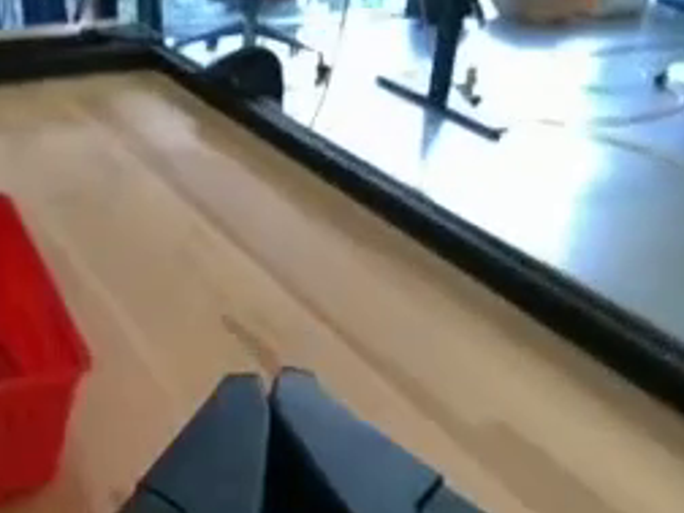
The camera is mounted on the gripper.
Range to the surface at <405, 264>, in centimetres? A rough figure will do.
Around 49 centimetres.

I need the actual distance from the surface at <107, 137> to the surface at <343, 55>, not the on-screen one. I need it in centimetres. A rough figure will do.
347 centimetres or so.

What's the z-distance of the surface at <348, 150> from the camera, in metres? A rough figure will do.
The surface at <348, 150> sits about 0.59 metres away.

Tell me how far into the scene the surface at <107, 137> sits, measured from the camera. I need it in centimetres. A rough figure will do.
Somewhere near 61 centimetres.

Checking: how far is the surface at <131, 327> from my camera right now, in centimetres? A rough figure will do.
40 centimetres, roughly.

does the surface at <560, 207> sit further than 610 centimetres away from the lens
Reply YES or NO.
NO

